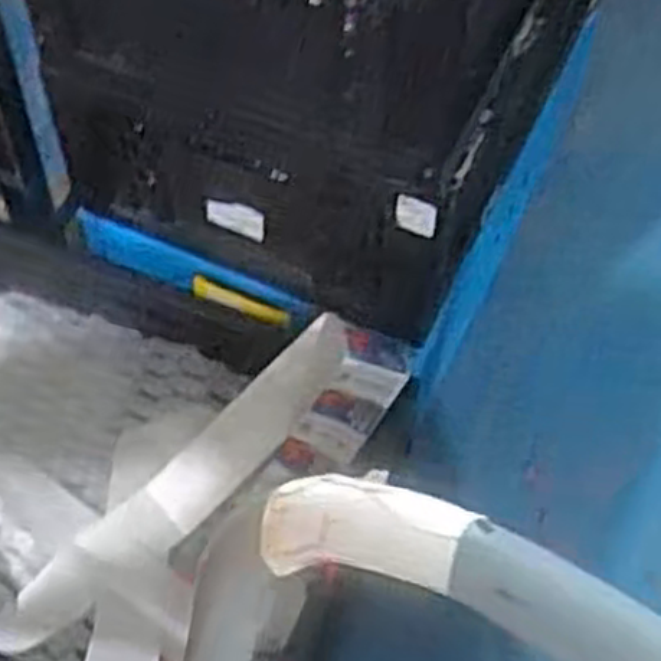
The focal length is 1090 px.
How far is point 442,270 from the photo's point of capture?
99.4cm

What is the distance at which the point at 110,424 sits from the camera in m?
1.093

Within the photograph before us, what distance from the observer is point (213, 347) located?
112.8cm

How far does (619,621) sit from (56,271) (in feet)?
3.058

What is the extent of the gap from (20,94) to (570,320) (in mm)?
699

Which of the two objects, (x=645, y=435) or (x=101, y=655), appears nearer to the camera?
(x=101, y=655)

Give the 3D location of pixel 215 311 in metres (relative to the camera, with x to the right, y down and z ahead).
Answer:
(-0.123, -0.020, 1.151)

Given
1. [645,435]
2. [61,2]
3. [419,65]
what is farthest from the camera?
[645,435]

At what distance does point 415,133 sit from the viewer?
0.876 m

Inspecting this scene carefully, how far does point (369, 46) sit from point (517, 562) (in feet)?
1.772

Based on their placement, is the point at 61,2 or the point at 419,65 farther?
the point at 61,2

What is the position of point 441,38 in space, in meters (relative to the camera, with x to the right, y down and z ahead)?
(0.080, -0.214, 0.794)

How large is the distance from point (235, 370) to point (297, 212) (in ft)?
0.639

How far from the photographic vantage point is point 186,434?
1.079m

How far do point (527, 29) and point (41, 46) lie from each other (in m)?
0.435

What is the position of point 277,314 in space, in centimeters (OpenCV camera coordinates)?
(-5.6, -1.7, 113.4)

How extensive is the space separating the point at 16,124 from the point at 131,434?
33.5 centimetres

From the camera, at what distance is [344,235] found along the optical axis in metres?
1.001

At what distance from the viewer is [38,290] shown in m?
1.180

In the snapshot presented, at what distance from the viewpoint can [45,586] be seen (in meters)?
0.991

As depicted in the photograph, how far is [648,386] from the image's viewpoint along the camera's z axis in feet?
4.281

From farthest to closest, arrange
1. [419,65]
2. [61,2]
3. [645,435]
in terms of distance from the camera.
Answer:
[645,435], [61,2], [419,65]
